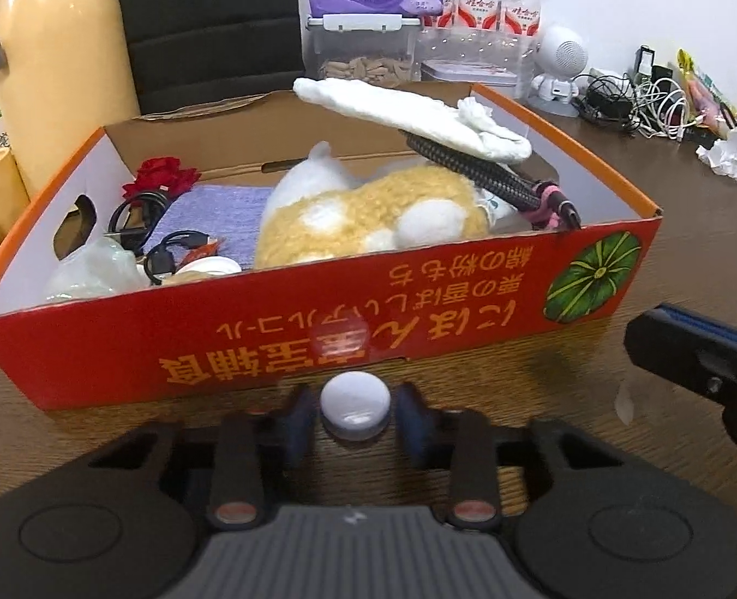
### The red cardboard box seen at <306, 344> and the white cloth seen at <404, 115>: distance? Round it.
Approximately 10 centimeters

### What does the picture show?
A dark gripper is reaching toward a small round white object on a wooden table, in front of an open red cardboard box holding a plush toy, cloth, cables and other items.

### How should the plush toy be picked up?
Grip its soft body gently and lift it straight up, once the items resting over it are moved aside.

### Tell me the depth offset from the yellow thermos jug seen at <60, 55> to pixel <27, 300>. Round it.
Approximately -6 centimeters

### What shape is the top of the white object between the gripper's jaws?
Round, like a disc

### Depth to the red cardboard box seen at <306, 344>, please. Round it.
Approximately 16 centimeters

